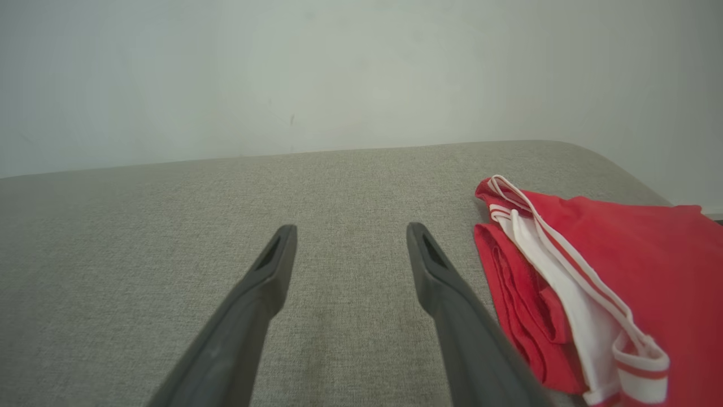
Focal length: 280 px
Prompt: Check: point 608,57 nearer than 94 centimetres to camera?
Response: yes

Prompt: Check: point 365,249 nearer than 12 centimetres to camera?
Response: no

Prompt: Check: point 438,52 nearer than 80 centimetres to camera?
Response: yes

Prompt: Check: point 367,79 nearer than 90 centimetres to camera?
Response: yes

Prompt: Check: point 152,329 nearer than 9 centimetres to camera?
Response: no

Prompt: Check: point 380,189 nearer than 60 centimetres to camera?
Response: yes

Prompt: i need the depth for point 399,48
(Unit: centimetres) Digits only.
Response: 44.1

